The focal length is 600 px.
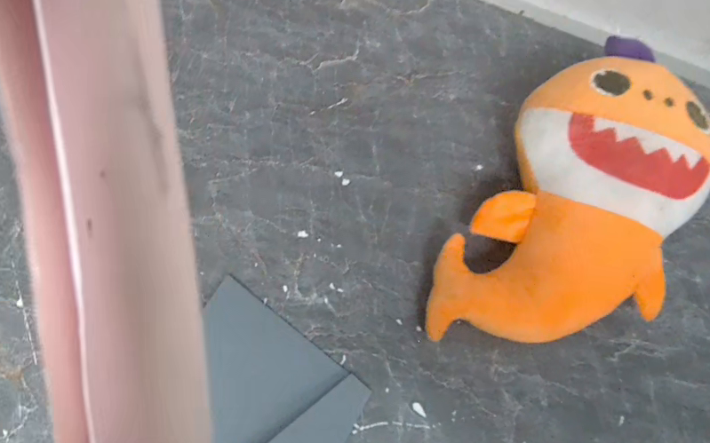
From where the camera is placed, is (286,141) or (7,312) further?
(286,141)

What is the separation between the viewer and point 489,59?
0.527 metres

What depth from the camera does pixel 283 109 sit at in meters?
0.440

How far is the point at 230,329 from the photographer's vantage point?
1.201ft

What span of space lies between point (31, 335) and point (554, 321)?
31.6 cm

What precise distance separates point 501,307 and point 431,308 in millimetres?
42

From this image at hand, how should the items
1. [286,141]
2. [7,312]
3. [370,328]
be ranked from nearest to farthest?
[7,312] → [370,328] → [286,141]

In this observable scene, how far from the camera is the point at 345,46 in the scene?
1.586ft

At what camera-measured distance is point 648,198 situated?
41.0cm

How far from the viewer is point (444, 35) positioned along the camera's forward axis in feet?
1.714

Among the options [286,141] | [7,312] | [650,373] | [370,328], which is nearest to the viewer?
[7,312]

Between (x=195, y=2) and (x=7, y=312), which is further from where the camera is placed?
(x=195, y=2)

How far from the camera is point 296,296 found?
0.391m

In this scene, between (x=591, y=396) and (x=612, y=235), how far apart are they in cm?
10.2

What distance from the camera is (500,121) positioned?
1.655ft

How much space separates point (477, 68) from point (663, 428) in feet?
0.876

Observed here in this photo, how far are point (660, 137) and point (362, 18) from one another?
0.737 feet

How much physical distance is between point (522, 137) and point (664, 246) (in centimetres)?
14.5

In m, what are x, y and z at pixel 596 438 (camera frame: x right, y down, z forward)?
(0.143, 0.124, 0.429)

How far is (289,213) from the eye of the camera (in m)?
0.410

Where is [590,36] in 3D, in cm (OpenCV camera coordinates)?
(20.4, -15.9, 59.1)

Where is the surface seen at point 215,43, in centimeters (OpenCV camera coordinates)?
(-10.9, -12.9, 44.3)

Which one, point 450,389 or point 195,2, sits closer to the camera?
point 450,389
